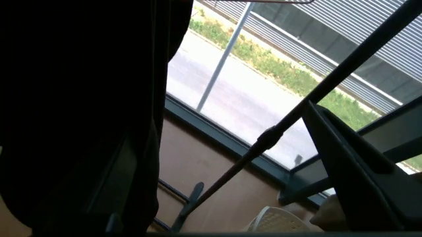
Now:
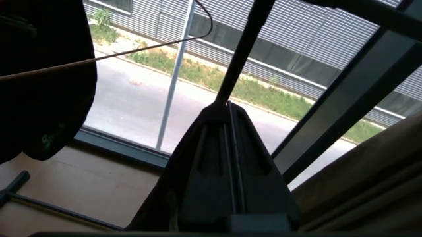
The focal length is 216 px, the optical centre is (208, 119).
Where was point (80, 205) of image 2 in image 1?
hidden
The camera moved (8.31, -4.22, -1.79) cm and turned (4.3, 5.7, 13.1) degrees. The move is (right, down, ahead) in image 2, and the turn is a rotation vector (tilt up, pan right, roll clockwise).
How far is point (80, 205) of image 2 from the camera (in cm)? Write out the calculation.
In image 1: hidden, so can't triangulate
Estimated depth: about 103.4 cm
